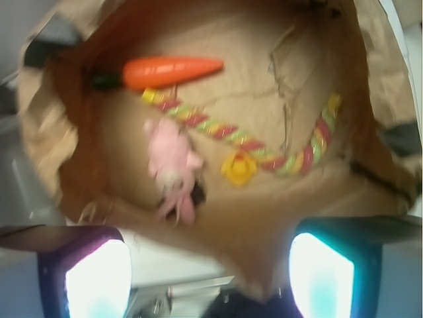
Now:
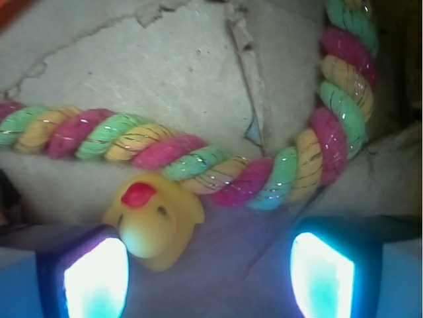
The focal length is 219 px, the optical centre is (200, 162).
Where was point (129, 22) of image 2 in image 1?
[251, 96]
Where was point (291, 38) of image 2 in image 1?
[307, 116]
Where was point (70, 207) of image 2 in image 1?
[209, 155]
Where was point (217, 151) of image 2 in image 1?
[269, 149]
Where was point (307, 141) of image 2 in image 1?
[300, 154]
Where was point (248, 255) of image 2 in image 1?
[268, 190]
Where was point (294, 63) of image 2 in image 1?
[305, 126]
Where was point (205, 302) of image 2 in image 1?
[247, 204]
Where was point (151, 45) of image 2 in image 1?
[256, 106]
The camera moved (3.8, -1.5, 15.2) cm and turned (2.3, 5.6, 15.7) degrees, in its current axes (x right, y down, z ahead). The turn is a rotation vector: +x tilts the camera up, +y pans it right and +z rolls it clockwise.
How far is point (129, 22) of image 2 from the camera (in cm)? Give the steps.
Same point in image 1: (251, 96)
Lens distortion: too large to triangulate
Depth by eye ≈ 7.8 cm
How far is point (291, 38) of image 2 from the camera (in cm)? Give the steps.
Same point in image 1: (307, 116)
Lens distortion: too large to triangulate
Depth by eye ≈ 8.0 cm
